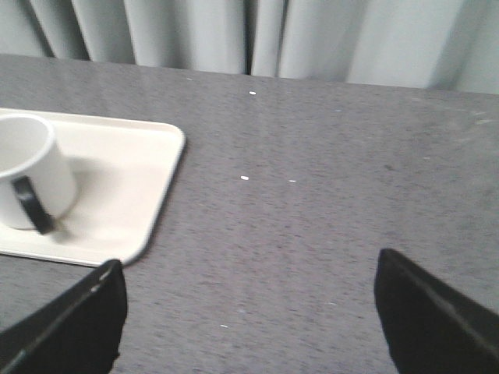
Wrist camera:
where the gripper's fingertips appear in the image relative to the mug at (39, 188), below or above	below
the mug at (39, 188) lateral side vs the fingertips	left
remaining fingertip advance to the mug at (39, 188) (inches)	10
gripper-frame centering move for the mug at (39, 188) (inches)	left by 8; down by 3
